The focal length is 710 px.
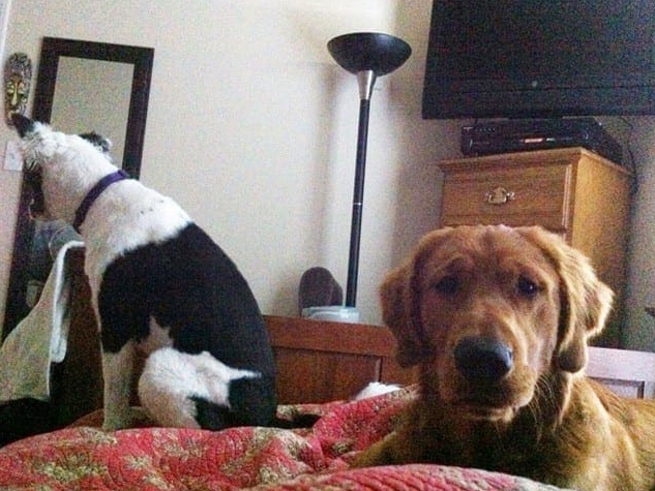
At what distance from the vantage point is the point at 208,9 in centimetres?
318

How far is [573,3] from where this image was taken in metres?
2.68

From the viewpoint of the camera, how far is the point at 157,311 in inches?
76.4

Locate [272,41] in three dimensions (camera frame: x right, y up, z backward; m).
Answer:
(-0.25, 0.92, -3.18)

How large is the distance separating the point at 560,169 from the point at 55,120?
82.6 inches

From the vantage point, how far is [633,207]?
2760 mm

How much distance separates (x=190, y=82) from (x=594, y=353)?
2.02 meters

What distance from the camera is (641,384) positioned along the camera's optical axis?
2243 mm

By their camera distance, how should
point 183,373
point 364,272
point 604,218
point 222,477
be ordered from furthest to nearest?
point 364,272, point 604,218, point 183,373, point 222,477

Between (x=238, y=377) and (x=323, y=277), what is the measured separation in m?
1.10

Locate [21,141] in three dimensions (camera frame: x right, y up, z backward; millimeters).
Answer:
(-1016, 347, -2347)

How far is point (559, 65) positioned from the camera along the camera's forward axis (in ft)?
8.83

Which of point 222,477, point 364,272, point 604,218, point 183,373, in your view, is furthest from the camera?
point 364,272

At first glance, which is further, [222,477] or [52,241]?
[52,241]

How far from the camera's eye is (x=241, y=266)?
10.1ft

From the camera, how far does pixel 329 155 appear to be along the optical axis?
3148 millimetres

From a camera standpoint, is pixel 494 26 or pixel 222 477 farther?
pixel 494 26

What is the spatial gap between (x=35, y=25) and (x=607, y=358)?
8.86 feet

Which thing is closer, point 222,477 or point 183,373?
point 222,477

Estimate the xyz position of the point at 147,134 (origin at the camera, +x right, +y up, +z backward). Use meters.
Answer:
(-0.79, 0.49, -3.10)

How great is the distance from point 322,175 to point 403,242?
468 mm

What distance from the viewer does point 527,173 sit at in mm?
2530

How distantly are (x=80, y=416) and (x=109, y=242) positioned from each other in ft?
2.72
